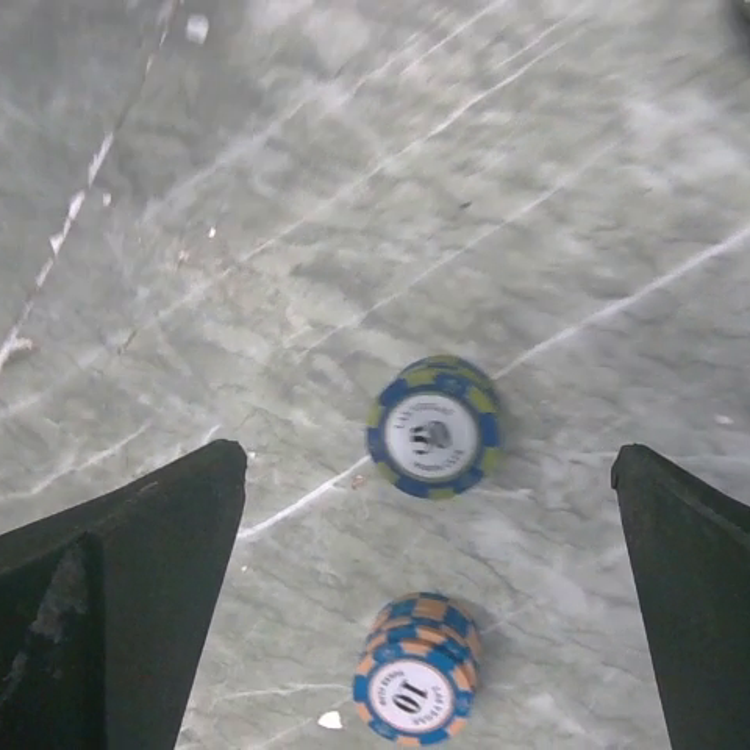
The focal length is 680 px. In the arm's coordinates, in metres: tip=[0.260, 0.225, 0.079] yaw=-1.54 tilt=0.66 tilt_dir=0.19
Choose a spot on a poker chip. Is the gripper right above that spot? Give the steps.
Poker chip: at (433, 421)
Where the gripper would land: (455, 398)
Offset right in the picture ≈ -0.006 m
Offset up in the picture ≈ -0.008 m
Picture right, in the arm's axes = (cos(yaw), sin(yaw)) = (cos(-1.54), sin(-1.54)) = (0.031, -1.000)
Picture up, in the arm's axes = (-sin(yaw), cos(yaw)) = (1.000, 0.031)
Move = offset right × picture right + offset up × picture up = -0.006 × (0.031, -1.000) + (-0.008) × (1.000, 0.031) = (-0.008, 0.006) m
Target = tip + move = (0.260, 0.225) + (-0.008, 0.006) = (0.252, 0.231) m
Distance to move = √((-0.008)² + 0.006²) = 0.010 m
Lined up (within 0.02 m)? 0.010 < 0.02, so yes
